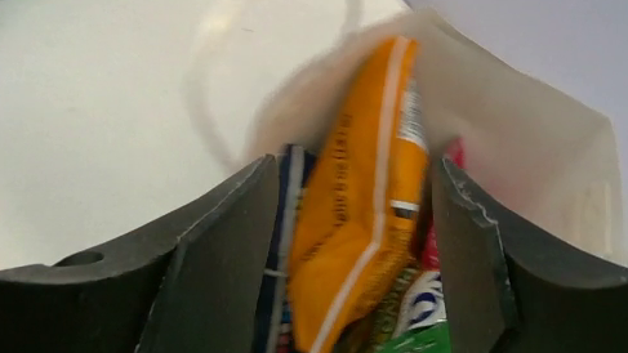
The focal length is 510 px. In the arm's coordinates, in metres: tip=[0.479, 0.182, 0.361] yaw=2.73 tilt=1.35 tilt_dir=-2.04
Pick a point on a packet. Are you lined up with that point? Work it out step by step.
Packet: pixel (359, 210)
Spot straight below the gripper: (294, 257)
Gap right in the picture ~ 0.028 m
Gap up in the picture ~ 0.021 m
Picture right, in the arm's axes = (cos(yaw), sin(yaw)) = (cos(2.73), sin(2.73)) = (-0.916, 0.400)
Picture up, in the arm's axes = (-sin(yaw), cos(yaw)) = (-0.400, -0.916)
Move = gap right * picture right + gap up * picture up = 0.028 * (-0.916, 0.400) + 0.021 * (-0.400, -0.916) = (-0.034, -0.008) m
Goal = tip + move = (0.479, 0.182) + (-0.034, -0.008) = (0.445, 0.174) m
Length of the move = sqrt((-0.034)**2 + (-0.008)**2) = 0.035 m
Lined up (within 0.02 m)? 0.035 >= 0.02, so no
